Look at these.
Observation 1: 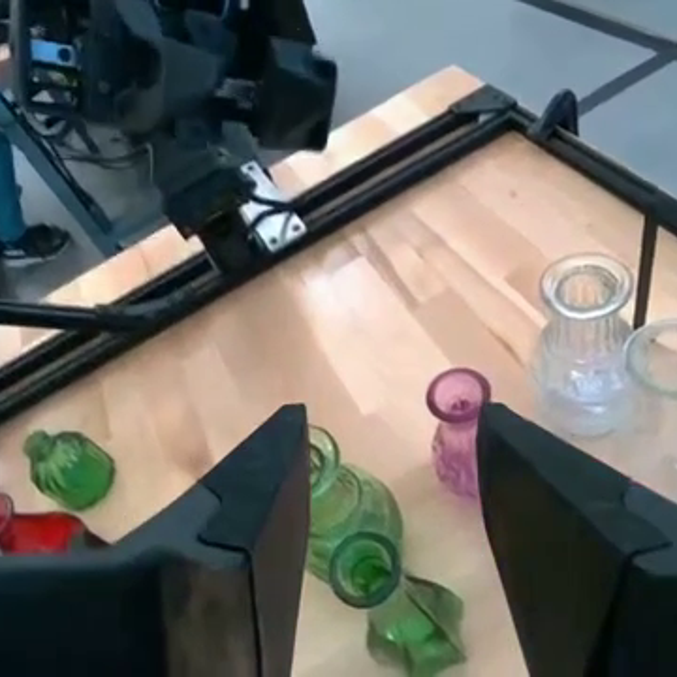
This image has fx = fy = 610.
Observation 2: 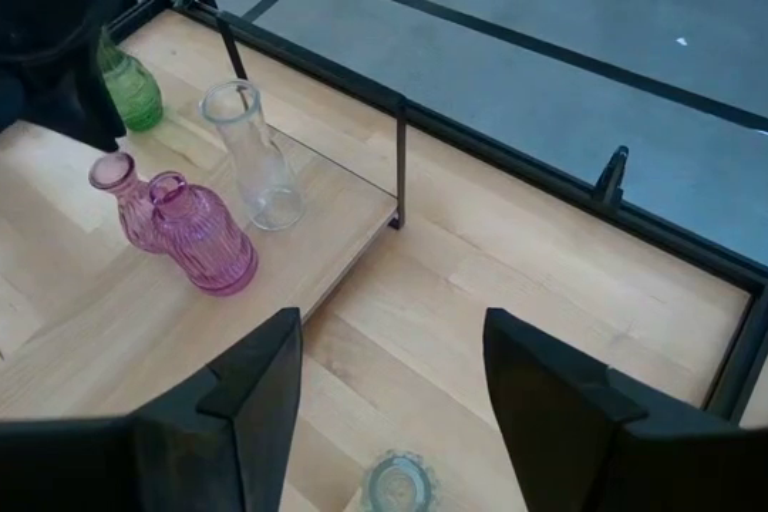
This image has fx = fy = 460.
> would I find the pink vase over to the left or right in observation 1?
right
